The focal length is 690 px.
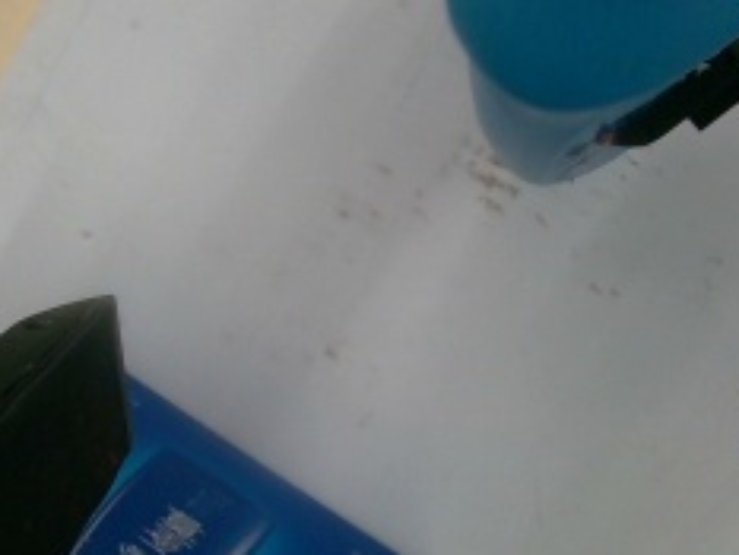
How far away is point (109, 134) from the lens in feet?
1.272

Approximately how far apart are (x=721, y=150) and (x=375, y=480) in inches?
9.79

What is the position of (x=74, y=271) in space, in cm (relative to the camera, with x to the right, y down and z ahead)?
(-17.1, -0.4, 39.7)

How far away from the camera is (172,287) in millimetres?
389

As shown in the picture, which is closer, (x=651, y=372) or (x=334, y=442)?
(x=651, y=372)

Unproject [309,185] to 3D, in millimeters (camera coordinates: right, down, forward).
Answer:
(-33, -50, 373)

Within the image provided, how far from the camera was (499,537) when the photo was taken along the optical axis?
0.374 m

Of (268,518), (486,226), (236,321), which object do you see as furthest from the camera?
(236,321)

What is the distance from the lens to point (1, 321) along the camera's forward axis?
40.6cm

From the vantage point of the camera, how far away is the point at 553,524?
0.369 m

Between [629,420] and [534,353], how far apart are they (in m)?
0.060

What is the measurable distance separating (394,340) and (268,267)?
8.0cm

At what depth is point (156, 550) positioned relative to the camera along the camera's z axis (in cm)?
27.1

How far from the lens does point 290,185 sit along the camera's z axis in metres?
0.375

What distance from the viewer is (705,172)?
345 millimetres

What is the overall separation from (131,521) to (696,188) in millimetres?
305

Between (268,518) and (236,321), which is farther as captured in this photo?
(236,321)

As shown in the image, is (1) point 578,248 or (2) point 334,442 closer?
(1) point 578,248

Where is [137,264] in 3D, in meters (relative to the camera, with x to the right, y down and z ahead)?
(-0.132, -0.007, 0.391)

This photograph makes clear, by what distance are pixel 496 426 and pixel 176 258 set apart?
19.9cm

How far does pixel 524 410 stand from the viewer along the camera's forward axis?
14.43 inches

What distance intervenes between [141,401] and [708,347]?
11.81 inches

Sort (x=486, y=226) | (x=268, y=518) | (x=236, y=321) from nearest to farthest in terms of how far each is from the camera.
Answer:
(x=268, y=518) < (x=486, y=226) < (x=236, y=321)
